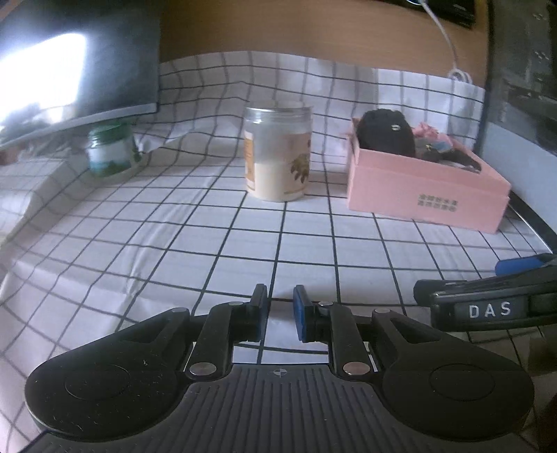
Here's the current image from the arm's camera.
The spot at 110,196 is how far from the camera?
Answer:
290mm
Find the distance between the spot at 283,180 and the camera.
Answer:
265mm
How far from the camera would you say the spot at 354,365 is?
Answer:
61mm
